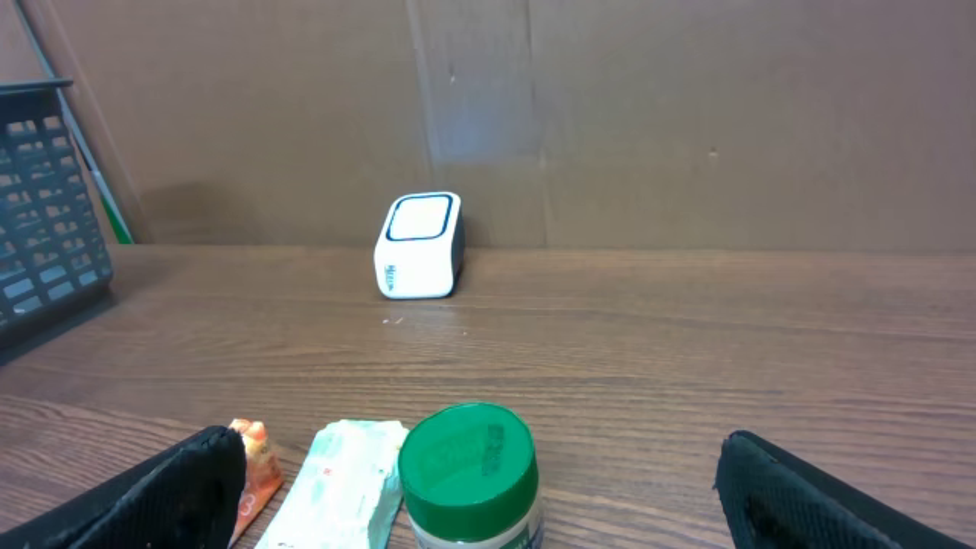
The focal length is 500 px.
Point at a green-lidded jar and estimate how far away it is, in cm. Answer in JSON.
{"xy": [468, 467], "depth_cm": 22.6}
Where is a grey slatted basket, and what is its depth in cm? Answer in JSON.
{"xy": [55, 267], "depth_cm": 58.0}
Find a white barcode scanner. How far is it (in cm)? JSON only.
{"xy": [418, 256], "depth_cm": 54.2}
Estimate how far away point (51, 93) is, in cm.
56.0
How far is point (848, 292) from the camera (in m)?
0.465
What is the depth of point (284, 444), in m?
0.375
